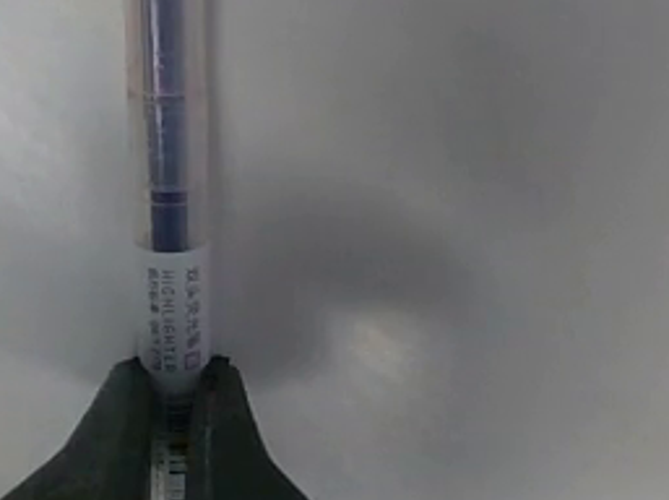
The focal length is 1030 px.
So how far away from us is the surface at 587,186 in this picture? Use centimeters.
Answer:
13.9 cm.
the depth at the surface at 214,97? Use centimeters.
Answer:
13.0 cm.
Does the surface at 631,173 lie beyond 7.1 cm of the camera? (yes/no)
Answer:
Yes.
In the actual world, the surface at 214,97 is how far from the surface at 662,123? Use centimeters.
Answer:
5.7 cm.
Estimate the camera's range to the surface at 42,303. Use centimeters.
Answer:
14.2 cm.
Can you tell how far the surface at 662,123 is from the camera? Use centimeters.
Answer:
13.6 cm.
